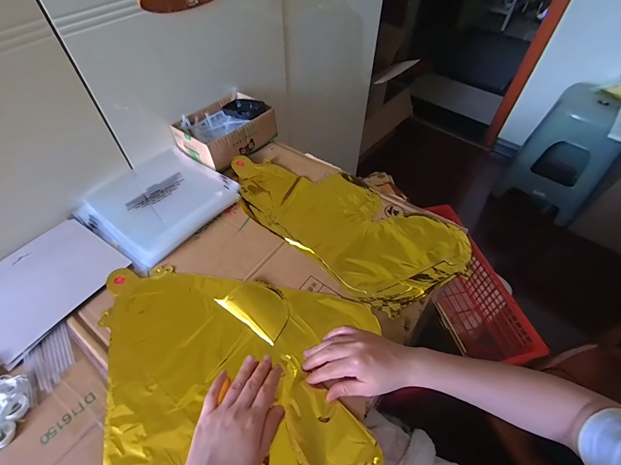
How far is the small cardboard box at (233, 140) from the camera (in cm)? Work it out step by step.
Opposite edges: (183, 152), (274, 109)
Real size: about 21.9 cm
Size in pixels = sqrt((274 - 183)^2 + (152 - 109)^2) = 101 px
Focal length: about 320 px
Distance = focal length * real size / size in pixels = 320 * 21.9 / 101 = 69.4 cm
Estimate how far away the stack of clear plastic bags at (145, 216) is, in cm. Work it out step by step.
Opposite edges: (73, 213), (238, 184)
Real size: about 31.0 cm
Size in pixels = sqrt((238 - 73)^2 + (213 - 184)^2) = 168 px
Distance = focal length * real size / size in pixels = 320 * 31.0 / 168 = 59.0 cm
